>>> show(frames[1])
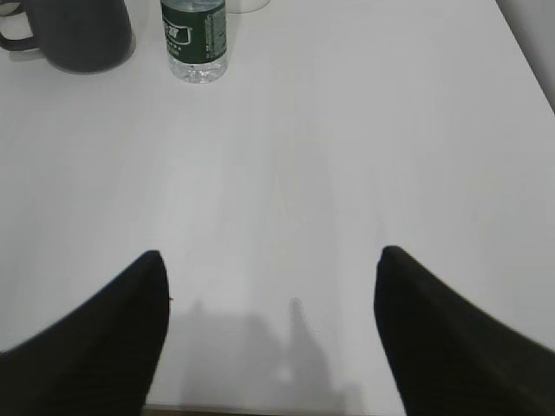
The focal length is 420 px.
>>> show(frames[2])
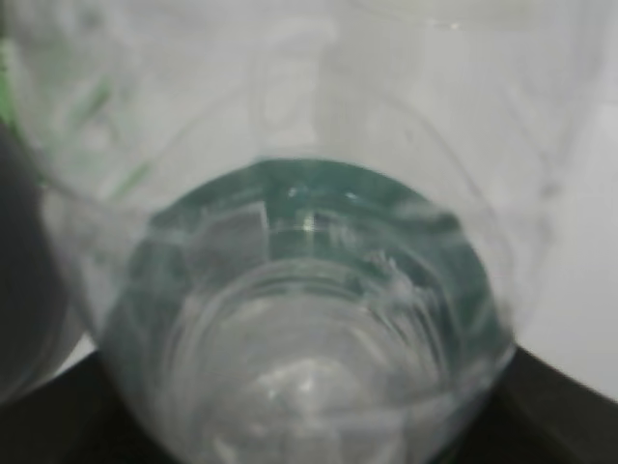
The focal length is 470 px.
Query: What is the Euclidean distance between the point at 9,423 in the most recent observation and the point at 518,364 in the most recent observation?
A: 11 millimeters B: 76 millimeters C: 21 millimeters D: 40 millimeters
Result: B
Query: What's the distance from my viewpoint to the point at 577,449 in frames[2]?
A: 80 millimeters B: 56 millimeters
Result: B
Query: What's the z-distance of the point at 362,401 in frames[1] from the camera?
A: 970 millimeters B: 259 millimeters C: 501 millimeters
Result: B
